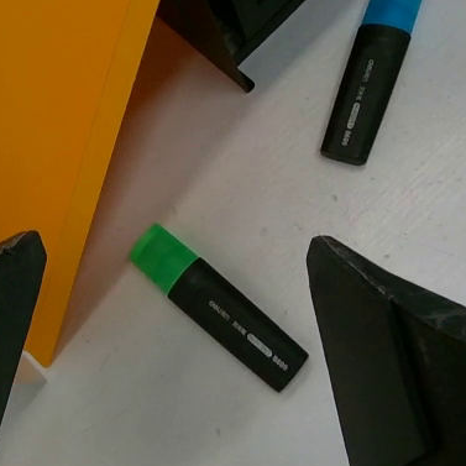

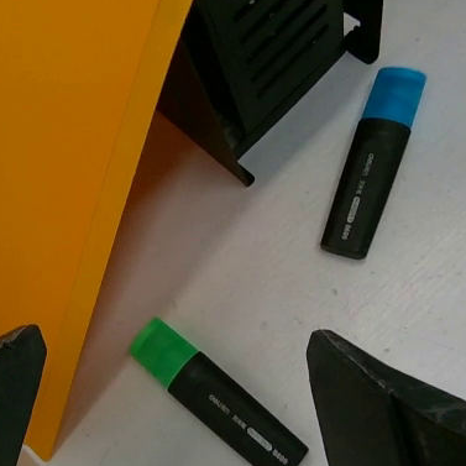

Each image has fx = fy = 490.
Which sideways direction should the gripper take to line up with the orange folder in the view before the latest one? left
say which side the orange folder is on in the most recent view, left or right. left
